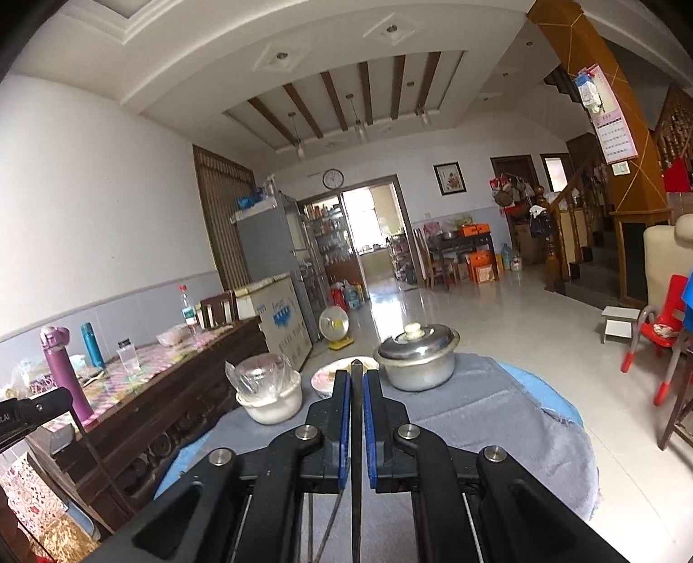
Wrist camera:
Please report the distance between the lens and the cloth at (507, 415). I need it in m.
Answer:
roughly 0.420 meters
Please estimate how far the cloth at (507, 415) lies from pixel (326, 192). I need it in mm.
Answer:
roughly 4853 millimeters
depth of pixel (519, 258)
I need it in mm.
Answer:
roughly 4067 millimeters
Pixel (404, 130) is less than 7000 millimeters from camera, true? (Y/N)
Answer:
Y
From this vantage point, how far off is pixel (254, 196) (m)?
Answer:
roughly 3.194 meters
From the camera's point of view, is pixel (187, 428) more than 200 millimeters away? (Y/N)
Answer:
Y
